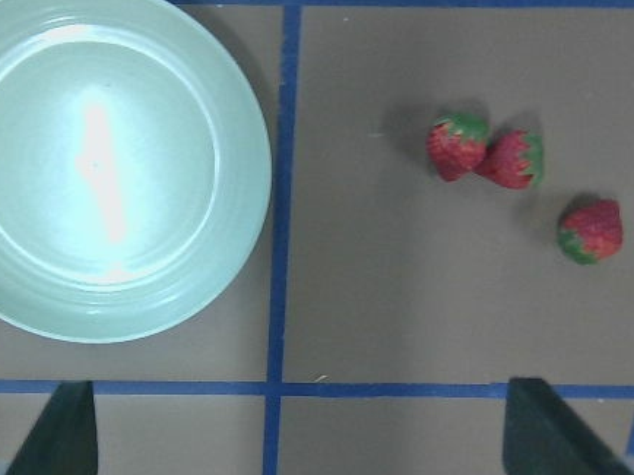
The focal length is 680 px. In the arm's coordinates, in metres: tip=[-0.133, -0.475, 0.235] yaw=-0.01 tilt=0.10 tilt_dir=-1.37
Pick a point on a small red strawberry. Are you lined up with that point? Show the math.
Small red strawberry: at (457, 146)
Where the gripper would land: (270, 178)
Gap right in the image ≈ 0.097 m
Gap up in the image ≈ 0.016 m
Image right, in the arm's axes = (cos(yaw), sin(yaw)) = (cos(-0.01), sin(-0.01)) = (1.000, -0.010)
Image up, in the arm's axes = (-sin(yaw), cos(yaw)) = (0.010, 1.000)
Move = gap right × image right + gap up × image up = 0.097 × (1.000, -0.010) + 0.016 × (0.010, 1.000) = (0.097, 0.015) m
Target = tip + move = (-0.133, -0.475) + (0.097, 0.015) = (-0.036, -0.460) m
Distance to move = √(0.097² + 0.015²) = 0.098 m
Lined up (within 0.02 m)? 0.098 ≥ 0.02, so no
